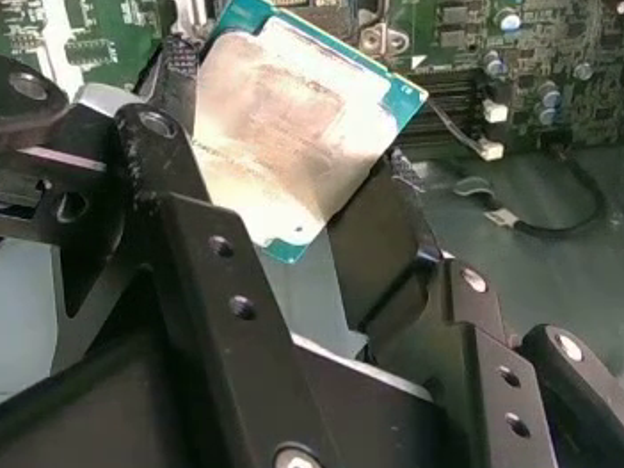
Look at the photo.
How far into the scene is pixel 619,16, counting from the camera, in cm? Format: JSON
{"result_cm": 30.3}
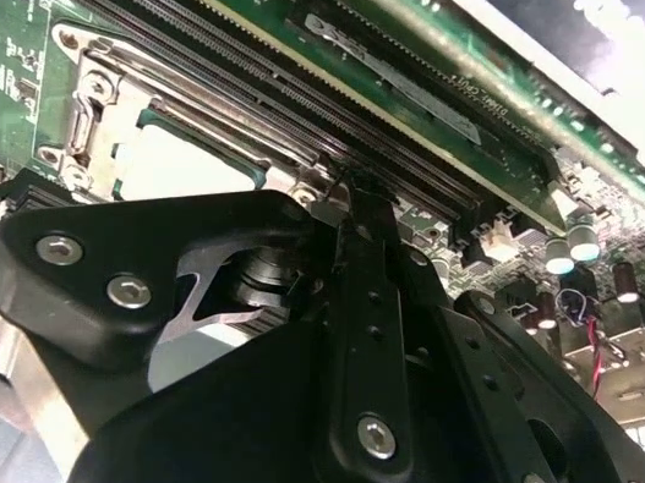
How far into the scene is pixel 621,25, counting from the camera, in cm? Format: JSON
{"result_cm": 3.9}
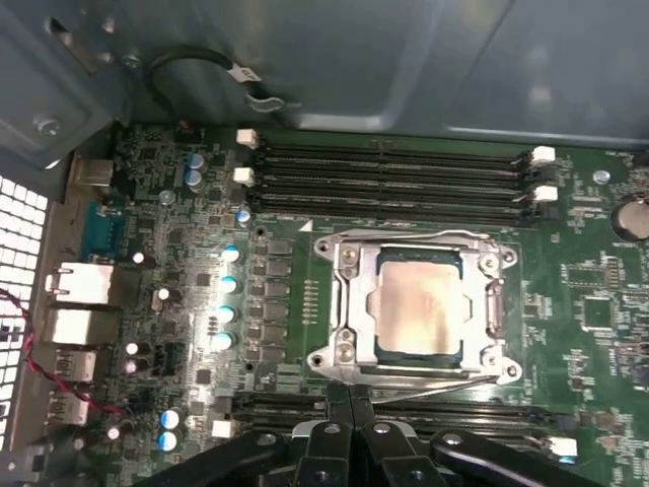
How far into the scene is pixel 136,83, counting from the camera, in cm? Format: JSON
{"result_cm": 17.4}
